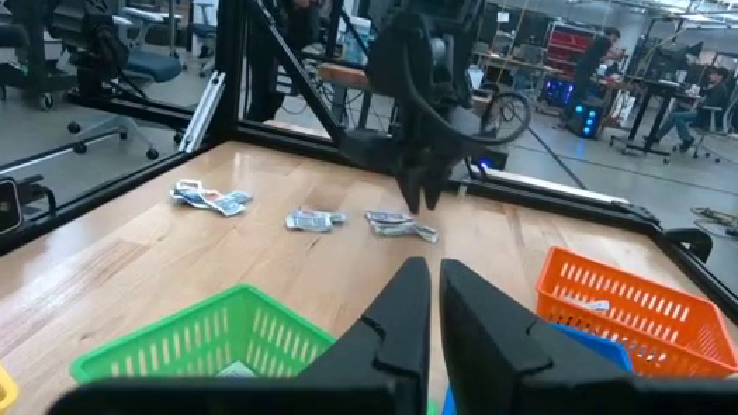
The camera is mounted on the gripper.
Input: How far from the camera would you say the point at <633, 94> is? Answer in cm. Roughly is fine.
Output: 397 centimetres
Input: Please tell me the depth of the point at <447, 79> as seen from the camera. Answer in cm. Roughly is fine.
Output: 43 centimetres
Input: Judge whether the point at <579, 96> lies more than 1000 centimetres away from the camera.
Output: nope
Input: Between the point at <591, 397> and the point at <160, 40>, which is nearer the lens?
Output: the point at <591, 397>
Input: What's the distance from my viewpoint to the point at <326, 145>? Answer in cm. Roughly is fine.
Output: 85 centimetres
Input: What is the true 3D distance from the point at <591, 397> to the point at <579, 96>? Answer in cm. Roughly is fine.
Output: 450 centimetres
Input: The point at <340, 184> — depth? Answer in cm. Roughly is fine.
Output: 73 centimetres
